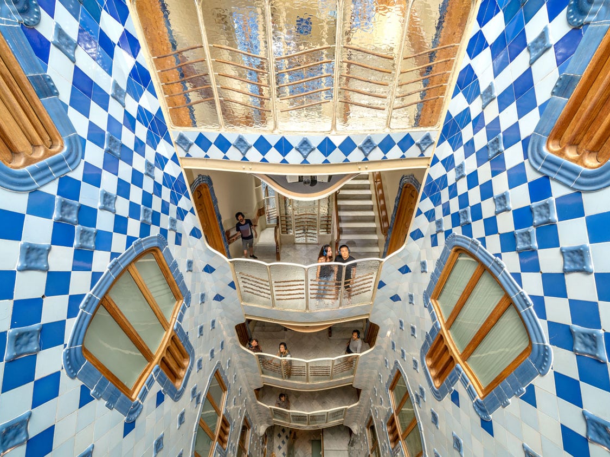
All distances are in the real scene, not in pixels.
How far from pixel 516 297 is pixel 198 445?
522 cm

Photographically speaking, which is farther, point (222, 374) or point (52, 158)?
point (222, 374)

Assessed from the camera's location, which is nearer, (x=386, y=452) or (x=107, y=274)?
(x=107, y=274)

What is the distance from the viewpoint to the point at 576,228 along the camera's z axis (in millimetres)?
1866

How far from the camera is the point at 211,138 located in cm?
341

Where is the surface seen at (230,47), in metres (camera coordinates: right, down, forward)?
(-0.74, -1.80, 2.78)

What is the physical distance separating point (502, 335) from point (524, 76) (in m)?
2.28

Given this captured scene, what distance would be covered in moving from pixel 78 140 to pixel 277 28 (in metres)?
2.00

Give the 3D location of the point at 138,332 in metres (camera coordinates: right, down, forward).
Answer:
(-1.85, 1.15, 3.10)

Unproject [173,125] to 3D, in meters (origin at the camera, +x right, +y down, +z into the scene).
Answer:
(-1.60, -1.25, 3.38)

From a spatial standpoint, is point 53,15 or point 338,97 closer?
point 53,15

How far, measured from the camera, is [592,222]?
69.3 inches

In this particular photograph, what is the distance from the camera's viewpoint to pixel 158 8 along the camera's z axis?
2.63 meters

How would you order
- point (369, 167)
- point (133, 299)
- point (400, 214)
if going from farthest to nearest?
point (400, 214)
point (369, 167)
point (133, 299)

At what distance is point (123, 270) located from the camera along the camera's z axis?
2.77 metres

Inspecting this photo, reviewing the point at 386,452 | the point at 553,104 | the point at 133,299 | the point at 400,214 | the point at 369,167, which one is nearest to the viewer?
the point at 553,104

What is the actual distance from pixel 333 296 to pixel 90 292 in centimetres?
338

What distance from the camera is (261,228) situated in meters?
7.70

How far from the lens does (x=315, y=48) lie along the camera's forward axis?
109 inches

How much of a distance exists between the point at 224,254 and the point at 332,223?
2887 mm

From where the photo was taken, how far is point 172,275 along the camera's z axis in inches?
141

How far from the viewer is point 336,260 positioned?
531 cm

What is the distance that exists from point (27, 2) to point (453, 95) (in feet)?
12.0
